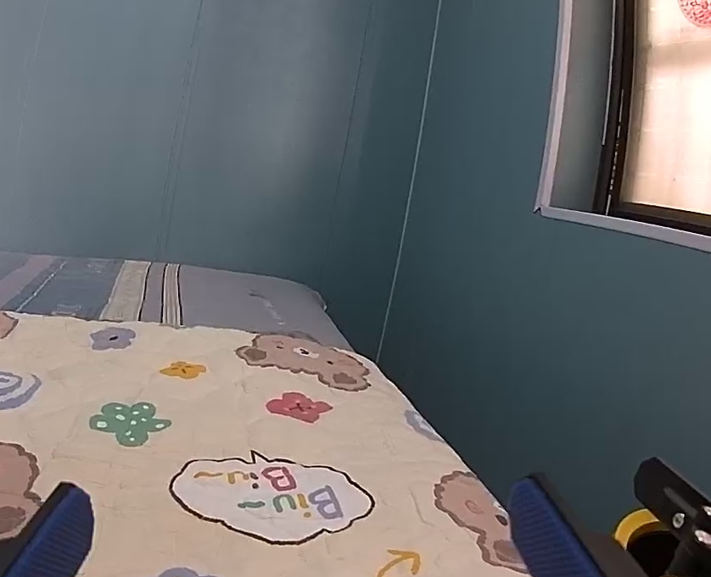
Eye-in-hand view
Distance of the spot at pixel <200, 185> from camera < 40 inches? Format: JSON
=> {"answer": false}
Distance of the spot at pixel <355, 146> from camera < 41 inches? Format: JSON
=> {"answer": false}
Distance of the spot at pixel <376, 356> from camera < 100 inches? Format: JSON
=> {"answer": true}
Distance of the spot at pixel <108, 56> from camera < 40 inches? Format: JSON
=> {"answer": false}
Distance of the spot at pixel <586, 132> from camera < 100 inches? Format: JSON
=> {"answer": true}
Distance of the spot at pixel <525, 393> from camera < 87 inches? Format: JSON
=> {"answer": true}
